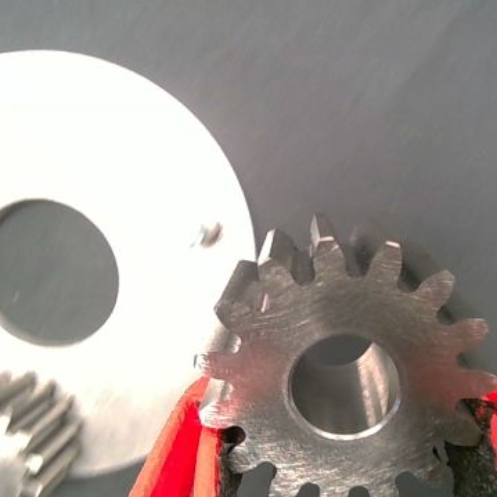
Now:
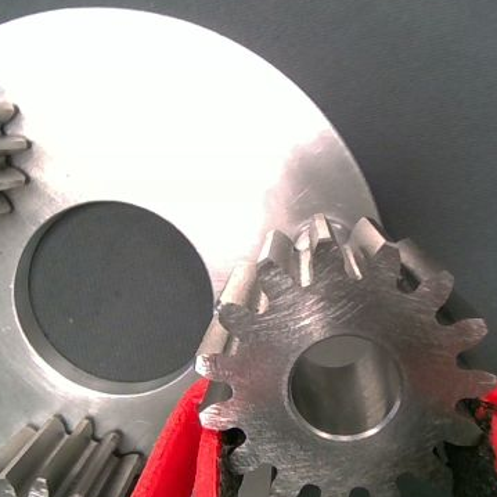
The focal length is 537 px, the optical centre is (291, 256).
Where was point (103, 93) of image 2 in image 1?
[29, 117]
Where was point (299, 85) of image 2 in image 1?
[174, 102]
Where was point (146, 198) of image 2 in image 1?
[64, 191]
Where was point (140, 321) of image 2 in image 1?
[68, 291]
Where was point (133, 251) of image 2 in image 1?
[60, 235]
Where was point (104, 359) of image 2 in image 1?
[42, 323]
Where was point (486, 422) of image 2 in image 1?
on the gripper
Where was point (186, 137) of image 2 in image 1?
[90, 144]
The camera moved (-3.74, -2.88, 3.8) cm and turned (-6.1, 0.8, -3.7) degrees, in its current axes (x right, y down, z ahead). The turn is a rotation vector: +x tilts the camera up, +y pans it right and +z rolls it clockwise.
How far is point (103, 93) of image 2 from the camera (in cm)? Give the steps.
In image 1: (29, 117)
Lens distortion: small
Without the rotation = (29, 117) rotated by (6.1, -0.8, 3.7) degrees = (22, 35)
Disparity in x = 22 - 103 = -81 px
Pixels from centre = 22 - 291 = -269 px
Depth = (focal length * move right - pixels from centre * move ahead) / disparity = (537 * (-3.74) - (-269) * 3.8) / (-81) = (-2008.38 - (-1022.2)) / (-81) = -986.18 / (-81) = 12.2 cm
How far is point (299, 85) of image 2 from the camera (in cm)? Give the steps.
In image 1: (174, 102)
Lens distortion: small
Without the rotation = (174, 102) rotated by (6.1, -0.8, 3.7) degrees = (174, 29)
Disparity in x = 174 - 299 = -125 px
Pixels from centre = 174 - 291 = -117 px
Depth = (focal length * move right - pixels from centre * move ahead) / disparity = (537 * (-3.74) - (-117) * 3.8) / (-125) = (-2008.38 - (-444.6)) / (-125) = -1563.78 / (-125) = 12.5 cm
